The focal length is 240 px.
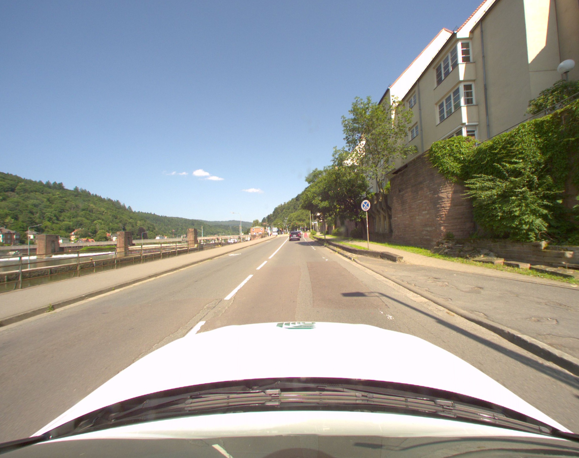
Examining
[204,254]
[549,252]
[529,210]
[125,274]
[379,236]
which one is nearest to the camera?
[549,252]

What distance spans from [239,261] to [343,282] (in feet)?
25.6

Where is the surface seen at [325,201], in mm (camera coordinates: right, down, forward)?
(3429, -2519, 22578)

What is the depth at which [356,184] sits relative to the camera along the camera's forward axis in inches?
988

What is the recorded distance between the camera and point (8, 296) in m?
6.84

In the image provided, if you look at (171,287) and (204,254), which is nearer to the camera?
(171,287)

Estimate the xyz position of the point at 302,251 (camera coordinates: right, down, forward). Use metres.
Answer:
(0.98, 1.74, 18.62)

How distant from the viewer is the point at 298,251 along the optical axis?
1919 centimetres

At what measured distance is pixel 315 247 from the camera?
22524mm

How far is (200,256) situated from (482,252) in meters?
16.7

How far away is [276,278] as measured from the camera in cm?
801

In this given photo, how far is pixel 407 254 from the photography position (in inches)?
475

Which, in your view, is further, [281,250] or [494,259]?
[281,250]

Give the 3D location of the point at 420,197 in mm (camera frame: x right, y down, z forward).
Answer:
(7854, -1886, 14314)

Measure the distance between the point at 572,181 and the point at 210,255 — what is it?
18511 millimetres

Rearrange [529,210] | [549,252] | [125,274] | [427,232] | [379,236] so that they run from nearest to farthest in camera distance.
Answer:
[549,252], [529,210], [125,274], [427,232], [379,236]

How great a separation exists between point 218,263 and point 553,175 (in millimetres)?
14405

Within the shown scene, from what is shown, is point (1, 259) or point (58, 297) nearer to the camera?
point (58, 297)

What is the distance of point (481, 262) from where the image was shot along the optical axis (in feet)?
27.7

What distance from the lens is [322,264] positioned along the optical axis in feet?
35.5

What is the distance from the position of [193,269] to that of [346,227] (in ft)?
99.0

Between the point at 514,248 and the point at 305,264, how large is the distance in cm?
762

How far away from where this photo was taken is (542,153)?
794 cm
